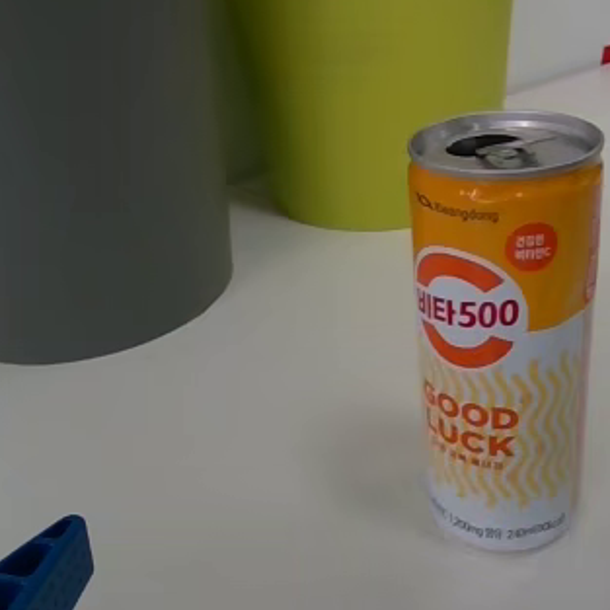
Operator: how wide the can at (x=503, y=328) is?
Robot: A grasp on the can at (x=503, y=328) requires a jaw opening of about 48mm.
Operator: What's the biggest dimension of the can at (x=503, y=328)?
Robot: End to end, the can at (x=503, y=328) spans about 137mm.
